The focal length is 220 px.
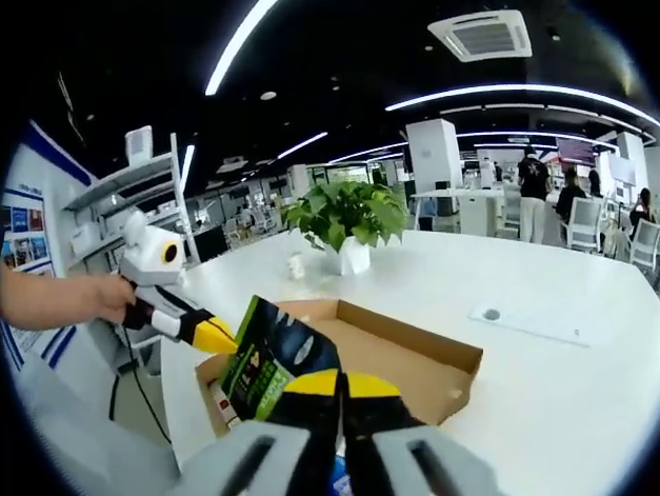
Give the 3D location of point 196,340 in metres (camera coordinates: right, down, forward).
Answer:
(-0.139, 0.091, 0.183)

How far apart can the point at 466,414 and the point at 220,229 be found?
2.92 metres

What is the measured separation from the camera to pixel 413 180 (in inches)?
207.85

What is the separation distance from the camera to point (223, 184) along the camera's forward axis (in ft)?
19.37

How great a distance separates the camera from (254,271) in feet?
3.21

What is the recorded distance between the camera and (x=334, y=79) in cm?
260.1

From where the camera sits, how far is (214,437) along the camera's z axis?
20.6 cm

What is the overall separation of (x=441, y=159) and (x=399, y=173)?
53.29 inches

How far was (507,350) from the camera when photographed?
255mm

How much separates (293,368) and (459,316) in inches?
14.90

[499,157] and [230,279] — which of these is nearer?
[230,279]

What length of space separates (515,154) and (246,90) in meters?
6.61

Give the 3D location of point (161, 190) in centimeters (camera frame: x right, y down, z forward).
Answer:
(-257.0, -94.7, 259.3)

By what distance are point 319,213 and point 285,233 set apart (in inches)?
47.57

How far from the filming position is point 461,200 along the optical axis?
263.8 centimetres

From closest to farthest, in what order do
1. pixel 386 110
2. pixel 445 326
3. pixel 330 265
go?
pixel 445 326 → pixel 330 265 → pixel 386 110

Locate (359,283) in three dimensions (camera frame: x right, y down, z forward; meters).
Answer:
(0.085, 0.104, 0.634)

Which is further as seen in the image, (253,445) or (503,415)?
(503,415)

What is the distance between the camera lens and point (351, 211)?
61.6 centimetres

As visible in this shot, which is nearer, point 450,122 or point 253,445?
point 253,445

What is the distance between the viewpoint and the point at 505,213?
2.17m

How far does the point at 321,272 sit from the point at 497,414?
2.257ft

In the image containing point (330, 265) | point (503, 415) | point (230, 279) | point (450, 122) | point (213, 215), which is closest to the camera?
point (503, 415)
